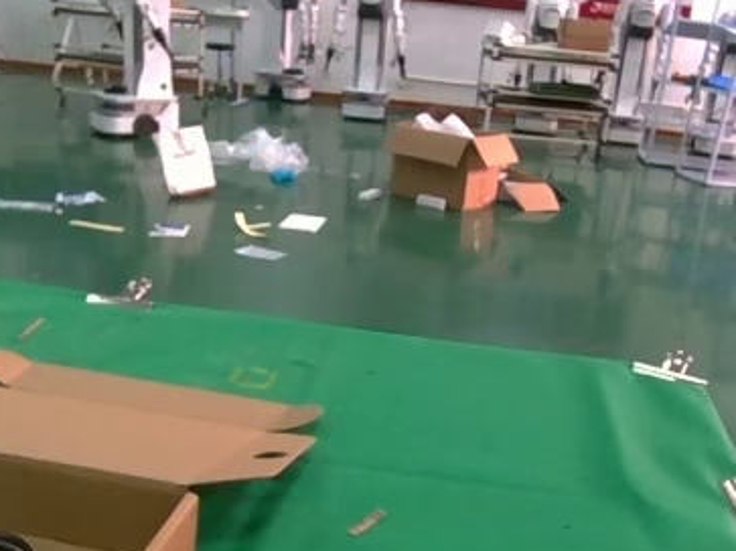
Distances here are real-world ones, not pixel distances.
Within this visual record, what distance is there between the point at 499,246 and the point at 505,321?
96.0cm

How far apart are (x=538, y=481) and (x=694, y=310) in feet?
9.62

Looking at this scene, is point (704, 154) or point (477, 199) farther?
point (704, 154)

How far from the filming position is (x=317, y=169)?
5.22 meters

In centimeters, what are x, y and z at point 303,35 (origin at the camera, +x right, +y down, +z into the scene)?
(-56.2, -211.2, 712.7)

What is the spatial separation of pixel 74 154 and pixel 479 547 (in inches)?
200.10

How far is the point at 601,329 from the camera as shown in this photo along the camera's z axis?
3.00 m

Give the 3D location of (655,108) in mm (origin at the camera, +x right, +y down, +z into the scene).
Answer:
(2384, -1384, 6488)

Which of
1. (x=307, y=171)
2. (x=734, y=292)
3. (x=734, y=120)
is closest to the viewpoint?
(x=734, y=292)

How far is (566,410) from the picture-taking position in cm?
71.5

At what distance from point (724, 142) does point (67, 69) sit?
5822 millimetres

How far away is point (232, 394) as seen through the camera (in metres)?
0.71

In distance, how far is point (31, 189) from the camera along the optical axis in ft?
14.01

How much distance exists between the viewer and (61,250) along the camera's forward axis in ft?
11.17

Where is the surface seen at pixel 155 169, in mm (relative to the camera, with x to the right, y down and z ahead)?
(-1277, -639, 4902)

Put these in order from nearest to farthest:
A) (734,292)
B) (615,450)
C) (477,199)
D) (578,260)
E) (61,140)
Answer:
(615,450) → (734,292) → (578,260) → (477,199) → (61,140)

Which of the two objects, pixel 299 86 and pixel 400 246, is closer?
pixel 400 246

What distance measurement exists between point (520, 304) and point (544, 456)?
2603mm

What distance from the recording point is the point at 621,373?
30.89 inches

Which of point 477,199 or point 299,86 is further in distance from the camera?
point 299,86

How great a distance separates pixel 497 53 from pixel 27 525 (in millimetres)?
6517

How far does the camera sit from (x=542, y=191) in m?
4.68

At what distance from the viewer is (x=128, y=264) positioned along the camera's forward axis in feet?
10.81
